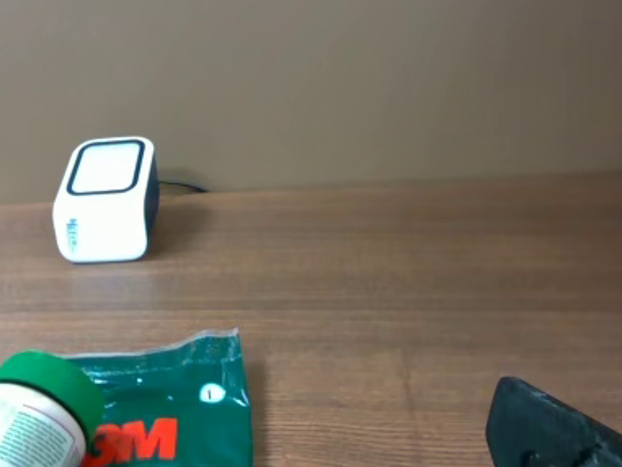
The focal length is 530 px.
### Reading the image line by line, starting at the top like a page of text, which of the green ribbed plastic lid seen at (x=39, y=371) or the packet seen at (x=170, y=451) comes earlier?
The green ribbed plastic lid

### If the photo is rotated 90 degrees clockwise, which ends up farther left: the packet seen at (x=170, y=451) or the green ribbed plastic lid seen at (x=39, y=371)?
The packet

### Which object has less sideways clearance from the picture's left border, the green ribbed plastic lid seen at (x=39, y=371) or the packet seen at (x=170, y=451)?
The green ribbed plastic lid

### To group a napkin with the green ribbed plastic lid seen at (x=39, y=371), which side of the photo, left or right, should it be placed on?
Left

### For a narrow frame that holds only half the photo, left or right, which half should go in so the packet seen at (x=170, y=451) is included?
Left

